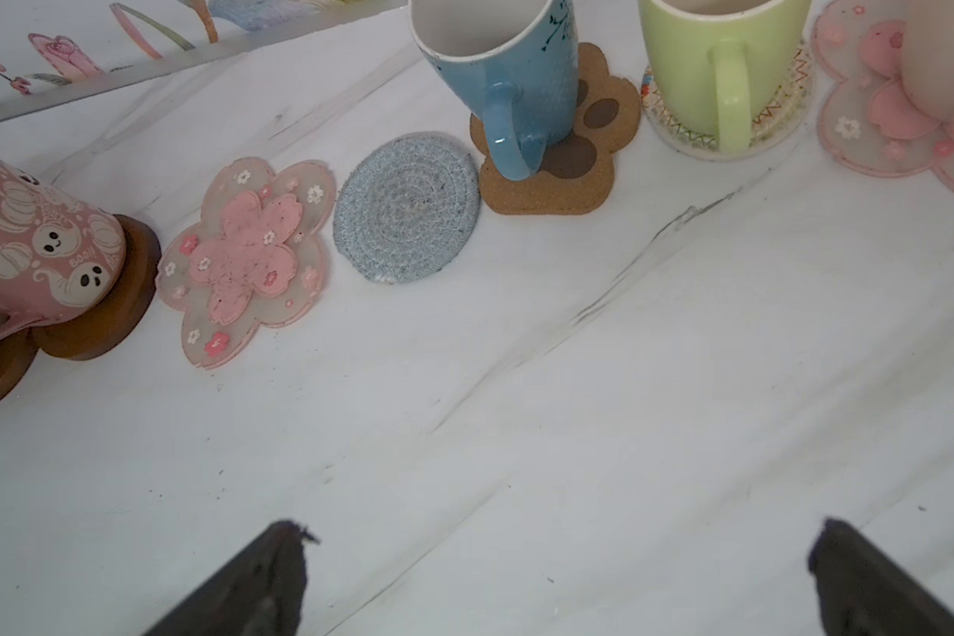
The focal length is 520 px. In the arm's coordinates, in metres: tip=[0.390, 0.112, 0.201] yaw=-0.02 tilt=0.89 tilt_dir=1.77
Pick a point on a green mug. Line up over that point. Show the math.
Green mug: at (722, 18)
Spot straight below the gripper: (643, 508)
Offset right in the picture ~ 0.056 m
Offset up in the picture ~ 0.178 m
Picture right, in the arm's axes = (cos(yaw), sin(yaw)) = (cos(-0.02), sin(-0.02)) = (1.000, -0.020)
Picture up, in the arm's axes = (-sin(yaw), cos(yaw)) = (0.020, 1.000)
Move = offset right * picture right + offset up * picture up = 0.056 * (1.000, -0.020) + 0.178 * (0.020, 1.000) = (0.060, 0.177) m
Goal = tip + move = (0.390, 0.112) + (0.060, 0.177) = (0.450, 0.289) m
Length of the move = sqrt(0.060**2 + 0.177**2) = 0.187 m
Lined up to begin with (within 0.02 m)? 0.187 >= 0.02, so no
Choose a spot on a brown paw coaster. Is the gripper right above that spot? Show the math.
Brown paw coaster: at (594, 155)
Spot straight below the gripper: (643, 508)
Offset right in the picture ~ -0.016 m
Offset up in the picture ~ 0.193 m
Picture right, in the arm's axes = (cos(yaw), sin(yaw)) = (cos(-0.02), sin(-0.02)) = (1.000, -0.020)
Picture up, in the arm's axes = (-sin(yaw), cos(yaw)) = (0.020, 1.000)
Move = offset right * picture right + offset up * picture up = -0.016 * (1.000, -0.020) + 0.193 * (0.020, 1.000) = (-0.012, 0.193) m
Goal = tip + move = (0.390, 0.112) + (-0.012, 0.193) = (0.378, 0.305) m
Length of the move = sqrt((-0.012)**2 + 0.193**2) = 0.193 m
Lined up (within 0.02 m)? 0.193 >= 0.02, so no
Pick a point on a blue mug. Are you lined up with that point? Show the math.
Blue mug: at (506, 51)
Spot straight below the gripper: (643, 508)
Offset right in the picture ~ -0.040 m
Offset up in the picture ~ 0.186 m
Picture right, in the arm's axes = (cos(yaw), sin(yaw)) = (cos(-0.02), sin(-0.02)) = (1.000, -0.020)
Picture up, in the arm's axes = (-sin(yaw), cos(yaw)) = (0.020, 1.000)
Move = offset right * picture right + offset up * picture up = -0.040 * (1.000, -0.020) + 0.186 * (0.020, 1.000) = (-0.036, 0.187) m
Goal = tip + move = (0.390, 0.112) + (-0.036, 0.187) = (0.354, 0.299) m
Length of the move = sqrt((-0.036)**2 + 0.187**2) = 0.190 m
Lined up (within 0.02 m)? 0.190 >= 0.02, so no
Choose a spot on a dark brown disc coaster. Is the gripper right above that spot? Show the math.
Dark brown disc coaster: at (132, 283)
Spot straight below the gripper: (643, 508)
Offset right in the picture ~ -0.369 m
Offset up in the picture ~ 0.143 m
Picture right, in the arm's axes = (cos(yaw), sin(yaw)) = (cos(-0.02), sin(-0.02)) = (1.000, -0.020)
Picture up, in the arm's axes = (-sin(yaw), cos(yaw)) = (0.020, 1.000)
Move = offset right * picture right + offset up * picture up = -0.369 * (1.000, -0.020) + 0.143 * (0.020, 1.000) = (-0.366, 0.150) m
Goal = tip + move = (0.390, 0.112) + (-0.366, 0.150) = (0.024, 0.262) m
Length of the move = sqrt((-0.366)**2 + 0.150**2) = 0.396 m
Lined up (within 0.02 m)? 0.396 >= 0.02, so no
